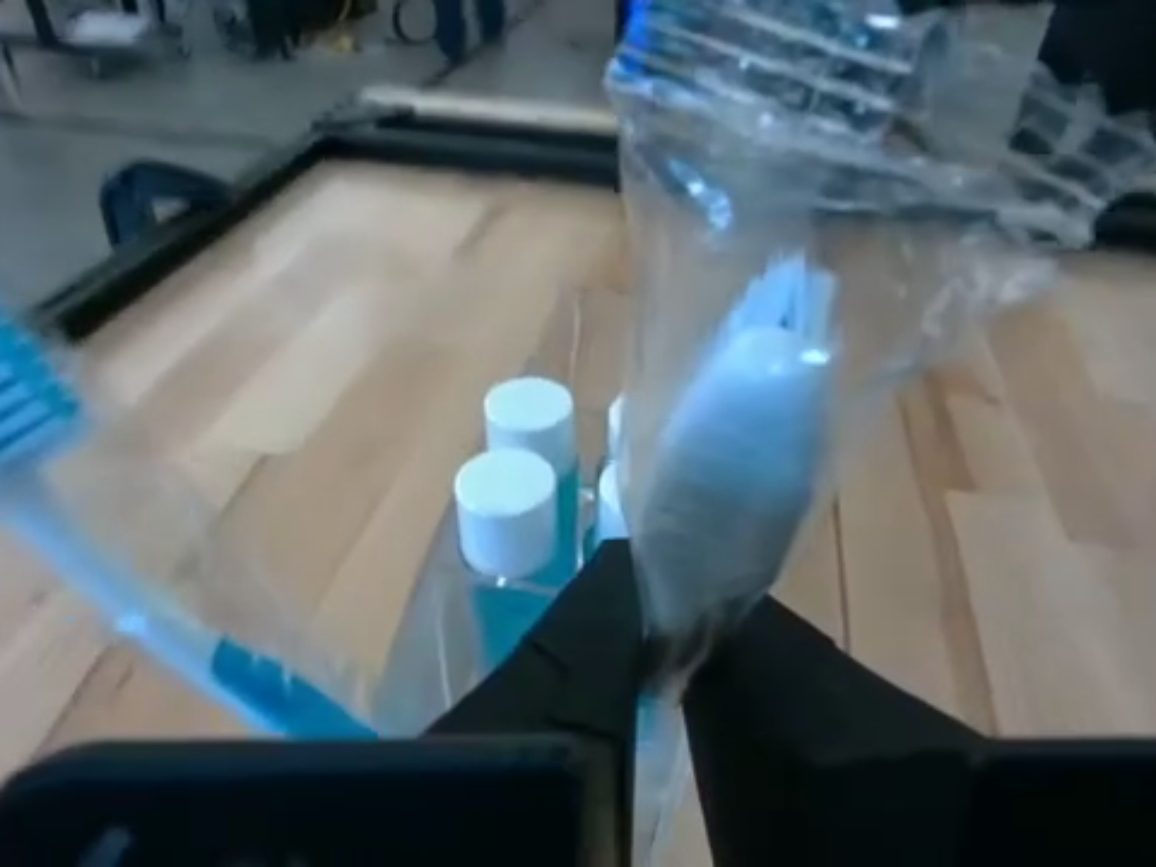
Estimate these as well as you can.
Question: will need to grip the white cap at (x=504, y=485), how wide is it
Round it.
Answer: 0.02 m

